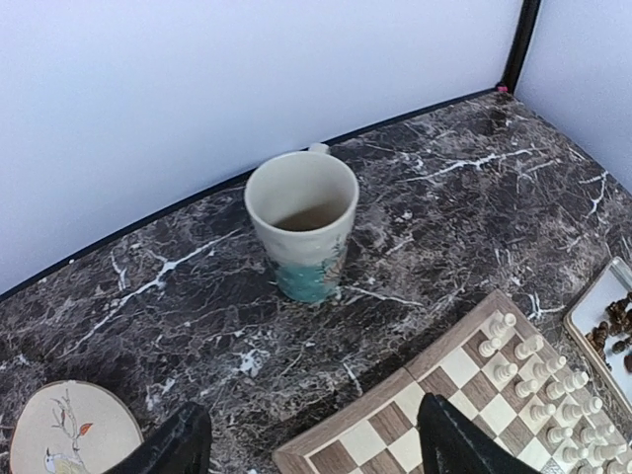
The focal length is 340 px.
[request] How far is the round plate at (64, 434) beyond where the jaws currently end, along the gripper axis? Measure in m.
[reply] About 0.087 m
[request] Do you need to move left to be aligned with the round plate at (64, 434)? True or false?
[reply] True
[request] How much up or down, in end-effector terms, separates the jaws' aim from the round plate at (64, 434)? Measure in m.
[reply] Down by 0.215 m
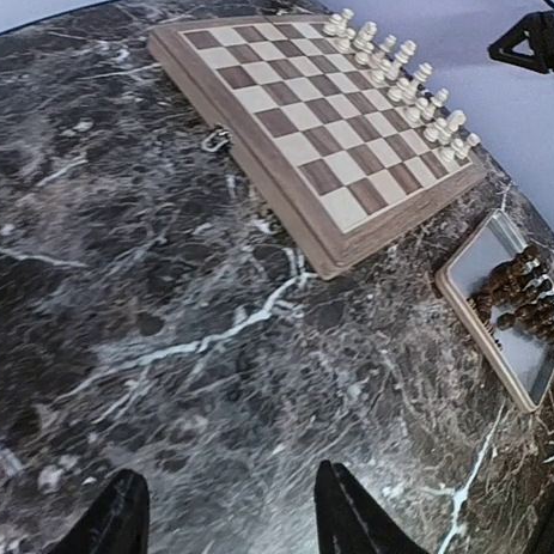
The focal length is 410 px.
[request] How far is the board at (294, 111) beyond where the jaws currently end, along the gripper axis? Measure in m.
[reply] About 0.304 m
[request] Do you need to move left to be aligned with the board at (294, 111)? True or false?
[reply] False
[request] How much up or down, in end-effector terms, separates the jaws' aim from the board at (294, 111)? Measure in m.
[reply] Up by 0.075 m
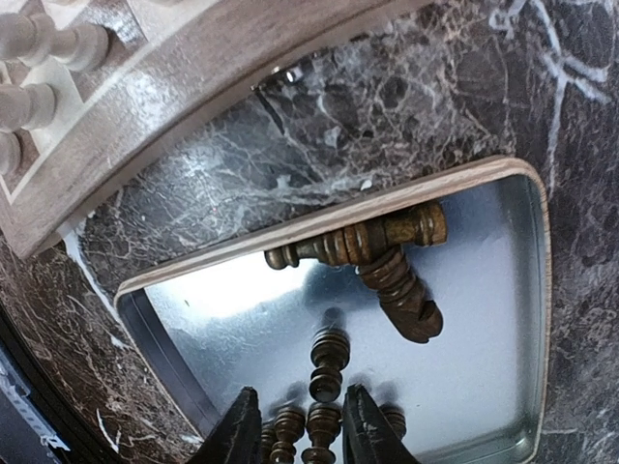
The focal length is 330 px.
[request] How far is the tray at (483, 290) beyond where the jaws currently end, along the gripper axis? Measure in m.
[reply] About 0.029 m
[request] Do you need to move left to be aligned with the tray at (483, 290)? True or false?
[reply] False
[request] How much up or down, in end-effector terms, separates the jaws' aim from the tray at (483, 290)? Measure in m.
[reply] Up by 0.019 m
